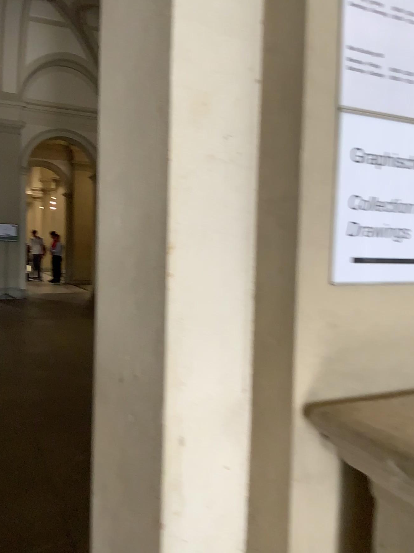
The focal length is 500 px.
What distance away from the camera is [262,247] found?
0.90 m

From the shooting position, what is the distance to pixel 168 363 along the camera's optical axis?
0.96 m

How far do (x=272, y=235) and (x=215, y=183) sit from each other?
141 mm

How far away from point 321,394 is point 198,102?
1.87 feet

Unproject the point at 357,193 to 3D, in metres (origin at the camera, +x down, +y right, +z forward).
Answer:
(-0.15, 0.26, 0.89)

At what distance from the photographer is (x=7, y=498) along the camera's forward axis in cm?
255

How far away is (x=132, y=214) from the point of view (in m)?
1.14

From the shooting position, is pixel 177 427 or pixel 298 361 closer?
pixel 298 361

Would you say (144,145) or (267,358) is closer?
(267,358)

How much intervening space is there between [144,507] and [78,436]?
2558 millimetres

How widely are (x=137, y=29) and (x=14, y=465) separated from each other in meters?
2.70

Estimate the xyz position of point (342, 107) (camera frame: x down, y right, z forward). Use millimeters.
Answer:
(-293, 237, 876)

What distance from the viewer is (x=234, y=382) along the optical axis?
97 cm

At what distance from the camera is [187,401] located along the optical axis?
3.16 ft

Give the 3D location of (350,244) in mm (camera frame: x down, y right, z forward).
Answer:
(-57, 258, 912)

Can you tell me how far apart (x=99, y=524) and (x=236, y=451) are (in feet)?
1.63

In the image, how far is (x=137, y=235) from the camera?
1038 mm

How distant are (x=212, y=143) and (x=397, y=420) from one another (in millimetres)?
557

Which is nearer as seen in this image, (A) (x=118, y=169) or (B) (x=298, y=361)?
(B) (x=298, y=361)

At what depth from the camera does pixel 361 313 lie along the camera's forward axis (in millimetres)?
914

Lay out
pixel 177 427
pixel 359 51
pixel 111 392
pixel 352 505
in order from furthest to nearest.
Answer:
1. pixel 111 392
2. pixel 177 427
3. pixel 359 51
4. pixel 352 505

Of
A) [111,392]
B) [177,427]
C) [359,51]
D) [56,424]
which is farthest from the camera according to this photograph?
[56,424]

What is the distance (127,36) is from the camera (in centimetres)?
103
